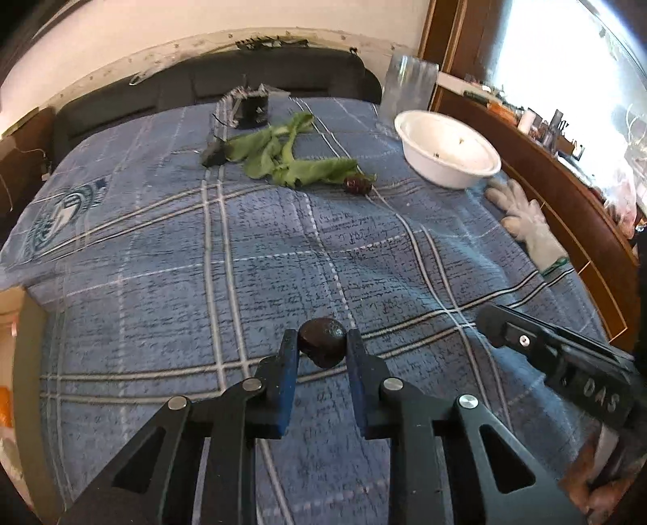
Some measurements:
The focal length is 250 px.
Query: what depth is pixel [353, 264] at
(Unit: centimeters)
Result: 17.7 centimetres.
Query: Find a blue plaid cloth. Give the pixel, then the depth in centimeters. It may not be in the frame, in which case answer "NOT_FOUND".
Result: [282, 250], 17.5 centimetres
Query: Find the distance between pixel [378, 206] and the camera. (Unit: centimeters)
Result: 21.8 centimetres.
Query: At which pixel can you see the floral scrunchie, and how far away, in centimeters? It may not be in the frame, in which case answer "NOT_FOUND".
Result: NOT_FOUND
